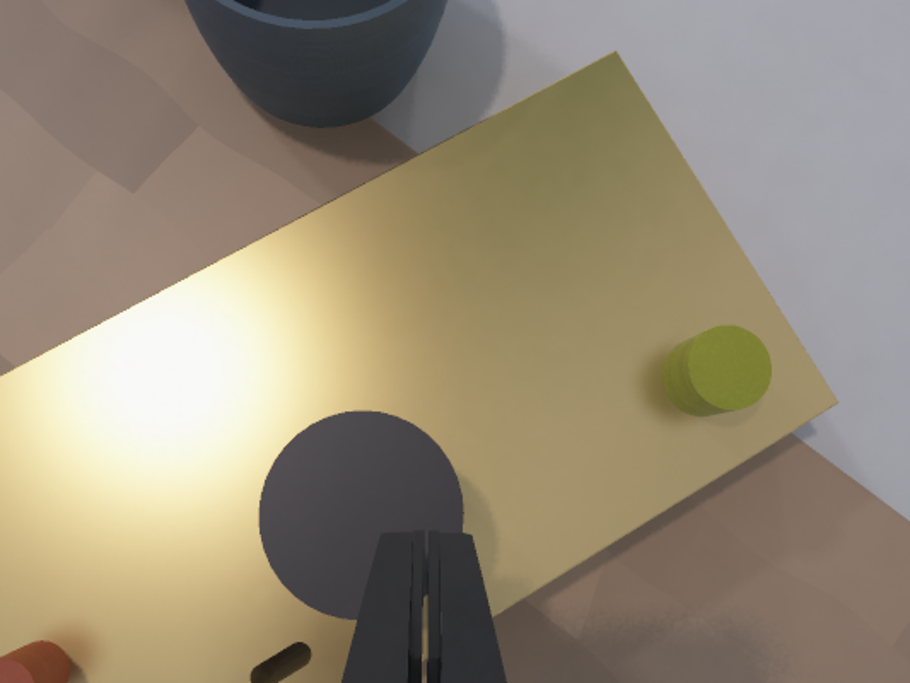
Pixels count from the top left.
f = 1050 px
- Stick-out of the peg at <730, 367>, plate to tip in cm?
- About 2.2 cm
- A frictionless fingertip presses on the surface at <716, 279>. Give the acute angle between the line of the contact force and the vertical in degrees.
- About 0°
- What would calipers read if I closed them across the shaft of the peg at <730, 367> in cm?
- About 2.0 cm
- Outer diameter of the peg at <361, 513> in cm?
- About 3.8 cm
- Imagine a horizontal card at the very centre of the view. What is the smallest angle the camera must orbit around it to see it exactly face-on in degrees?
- About 10°
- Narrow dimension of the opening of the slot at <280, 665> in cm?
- About 0.6 cm
